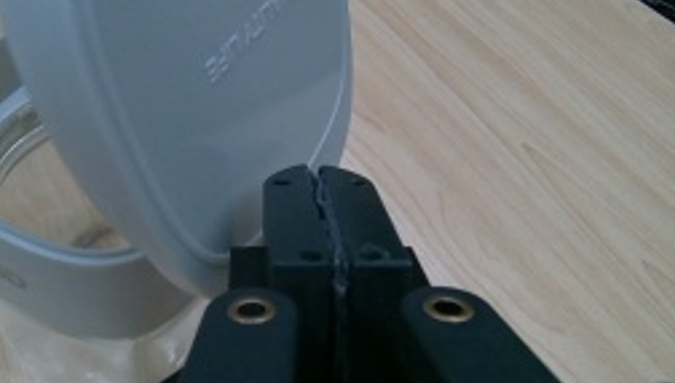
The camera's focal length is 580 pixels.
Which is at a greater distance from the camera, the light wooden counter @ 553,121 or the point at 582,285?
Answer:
light wooden counter @ 553,121
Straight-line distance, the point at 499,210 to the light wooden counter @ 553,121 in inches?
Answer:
3
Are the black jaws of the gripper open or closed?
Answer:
The jaws appear to be closed against each other.
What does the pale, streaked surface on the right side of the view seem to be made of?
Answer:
Wood or a wood-effect laminate.
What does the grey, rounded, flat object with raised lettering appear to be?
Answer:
It appears to be a lid or cover.
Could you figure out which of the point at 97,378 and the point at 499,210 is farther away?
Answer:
point at 499,210
